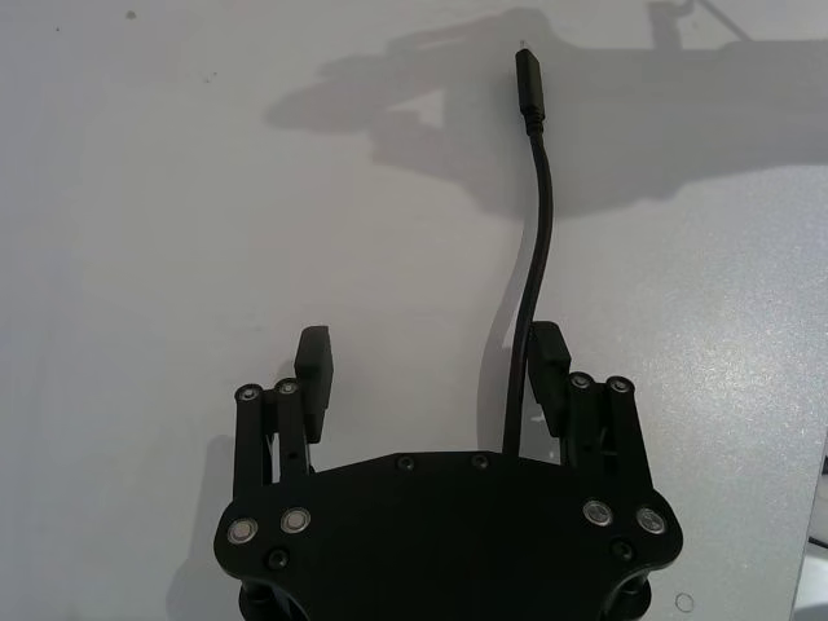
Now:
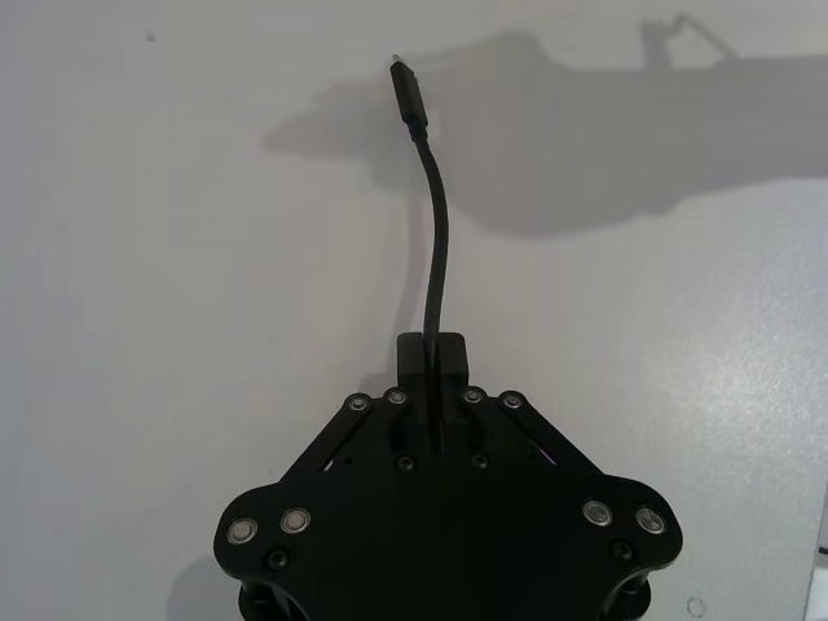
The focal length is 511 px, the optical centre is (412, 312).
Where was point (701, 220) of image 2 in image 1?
[696, 210]
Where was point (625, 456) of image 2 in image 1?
hidden
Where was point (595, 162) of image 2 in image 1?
[588, 150]
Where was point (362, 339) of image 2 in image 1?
[349, 330]
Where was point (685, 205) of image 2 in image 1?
[679, 194]
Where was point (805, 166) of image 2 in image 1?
[801, 156]
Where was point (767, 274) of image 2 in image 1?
[761, 266]
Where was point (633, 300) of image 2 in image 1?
[625, 292]
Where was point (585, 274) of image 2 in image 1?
[577, 265]
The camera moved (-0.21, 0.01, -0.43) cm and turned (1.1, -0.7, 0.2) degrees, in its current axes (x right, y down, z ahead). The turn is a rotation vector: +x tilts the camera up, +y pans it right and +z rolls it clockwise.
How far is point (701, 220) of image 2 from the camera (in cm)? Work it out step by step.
In image 1: (696, 210)
Lens distortion: small
Corrected for the turn = (696, 210) rotated by (-1.1, 0.7, -0.2) degrees = (703, 218)
Shift in x = 703 - 701 = 2 px, too small to triangulate
Depth ~ 19.1 cm
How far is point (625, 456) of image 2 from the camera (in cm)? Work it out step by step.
In image 1: hidden, so can't triangulate
Depth ~ 16.8 cm
